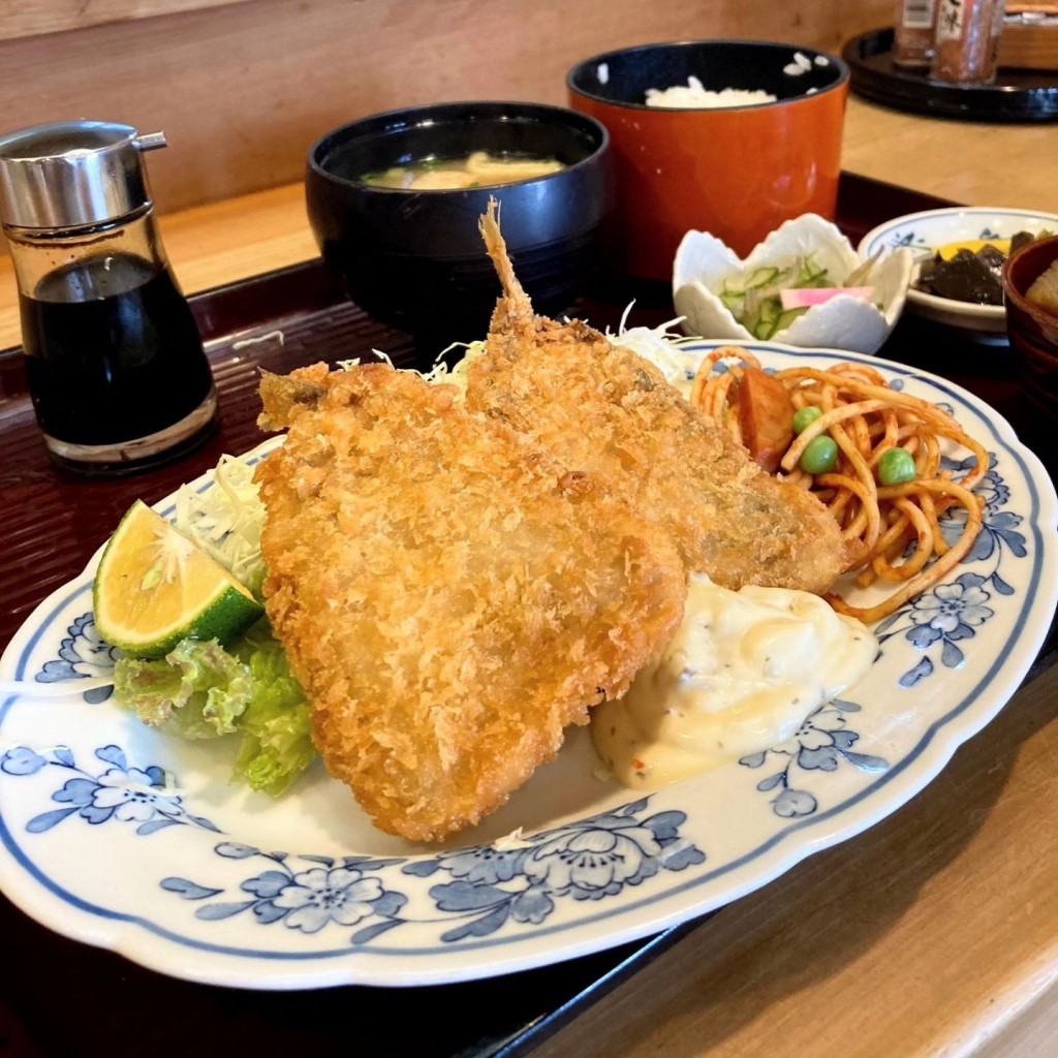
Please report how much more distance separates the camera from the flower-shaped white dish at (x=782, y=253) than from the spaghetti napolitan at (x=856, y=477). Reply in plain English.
The flower-shaped white dish at (x=782, y=253) is more remote from the camera than the spaghetti napolitan at (x=856, y=477) by 0.099m.
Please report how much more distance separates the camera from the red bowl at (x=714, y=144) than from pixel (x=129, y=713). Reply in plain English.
The red bowl at (x=714, y=144) is more remote from the camera than pixel (x=129, y=713) by 0.166m.
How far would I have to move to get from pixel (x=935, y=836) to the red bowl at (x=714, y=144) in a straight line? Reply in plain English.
Taking depth into account, pixel (x=935, y=836) and the red bowl at (x=714, y=144) are 0.289m apart.
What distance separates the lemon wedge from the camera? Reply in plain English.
Relative to the camera, the lemon wedge sits at a depth of 0.423m.
